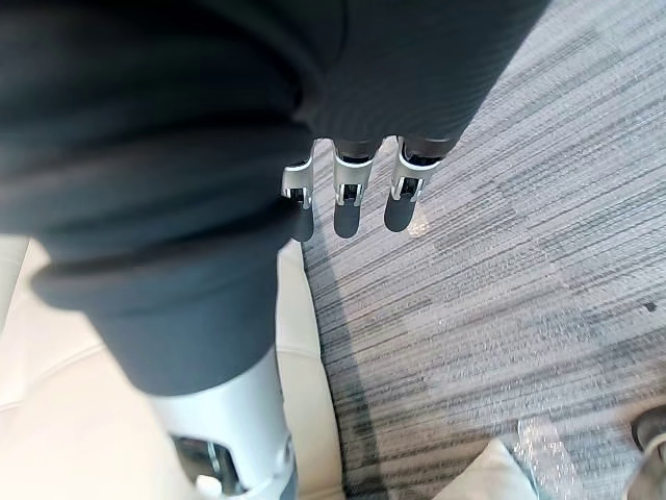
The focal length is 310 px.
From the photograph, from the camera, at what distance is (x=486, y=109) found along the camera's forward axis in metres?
0.58

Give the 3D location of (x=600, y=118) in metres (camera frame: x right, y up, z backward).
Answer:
(0.403, 0.211, -0.457)

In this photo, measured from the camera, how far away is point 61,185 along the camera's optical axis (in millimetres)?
43

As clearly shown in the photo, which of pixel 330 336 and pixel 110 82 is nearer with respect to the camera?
pixel 110 82

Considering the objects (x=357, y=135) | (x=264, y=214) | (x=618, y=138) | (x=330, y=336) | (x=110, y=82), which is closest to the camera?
(x=110, y=82)

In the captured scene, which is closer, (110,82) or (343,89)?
(110,82)

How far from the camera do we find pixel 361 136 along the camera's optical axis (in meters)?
0.09

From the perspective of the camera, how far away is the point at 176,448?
7.2 cm

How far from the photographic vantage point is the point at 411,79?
0.07m

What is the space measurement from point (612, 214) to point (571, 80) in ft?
0.78

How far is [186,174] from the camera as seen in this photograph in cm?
4.7

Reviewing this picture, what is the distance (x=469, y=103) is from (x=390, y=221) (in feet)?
0.33

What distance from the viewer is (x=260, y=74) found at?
0.160 feet

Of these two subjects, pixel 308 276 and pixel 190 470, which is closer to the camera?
pixel 190 470

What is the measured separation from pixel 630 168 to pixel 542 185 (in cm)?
10.0

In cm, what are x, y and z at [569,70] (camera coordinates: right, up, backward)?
(39.6, 31.2, -50.6)

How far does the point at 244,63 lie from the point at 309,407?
0.53 metres

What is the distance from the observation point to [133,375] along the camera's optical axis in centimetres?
6.4

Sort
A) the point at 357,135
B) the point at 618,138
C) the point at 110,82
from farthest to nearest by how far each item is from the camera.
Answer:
the point at 618,138 → the point at 357,135 → the point at 110,82

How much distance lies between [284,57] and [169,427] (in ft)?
0.25

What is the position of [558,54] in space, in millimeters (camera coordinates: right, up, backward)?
(393, 351, -527)

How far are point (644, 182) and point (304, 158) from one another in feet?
1.79

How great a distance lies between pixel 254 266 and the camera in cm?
6.1
